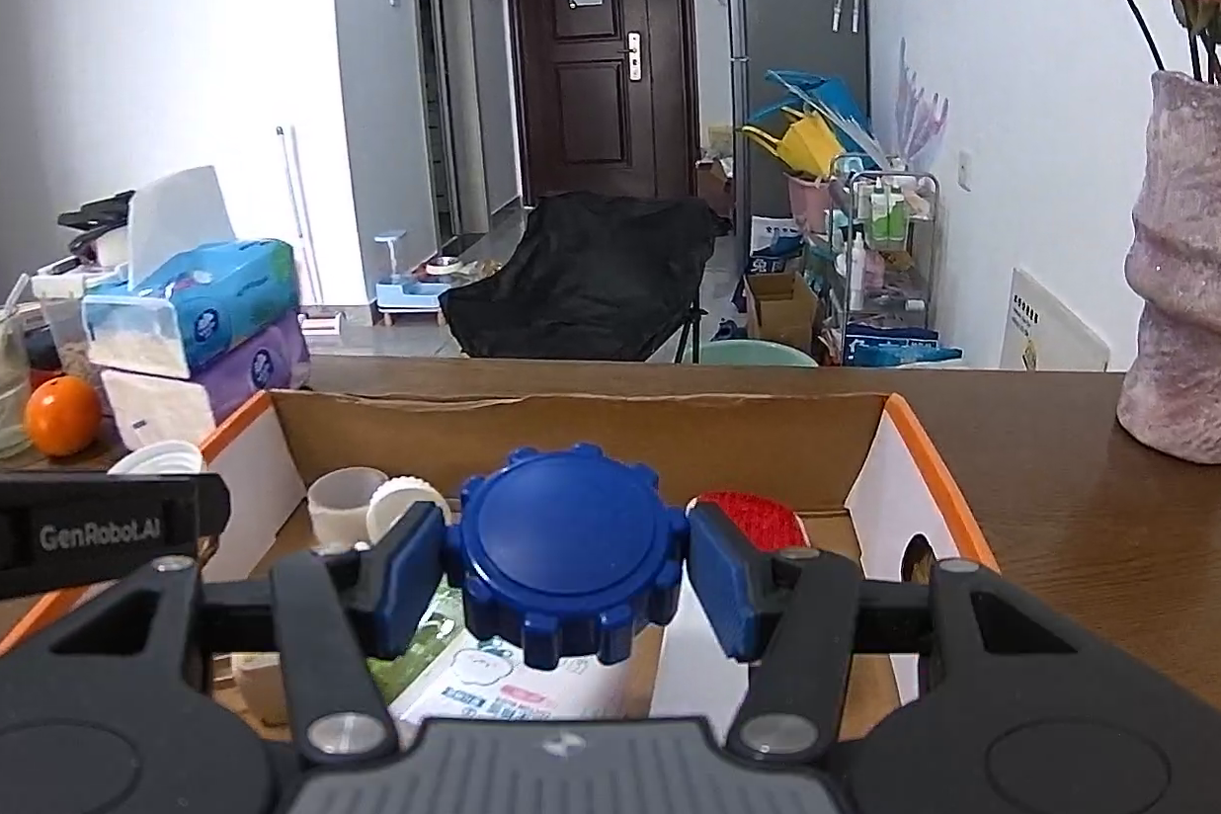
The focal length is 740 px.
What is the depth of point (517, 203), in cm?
481.6
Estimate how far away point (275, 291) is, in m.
0.49
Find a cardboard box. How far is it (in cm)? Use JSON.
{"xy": [780, 302], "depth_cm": 212.1}
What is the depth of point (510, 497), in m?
0.14
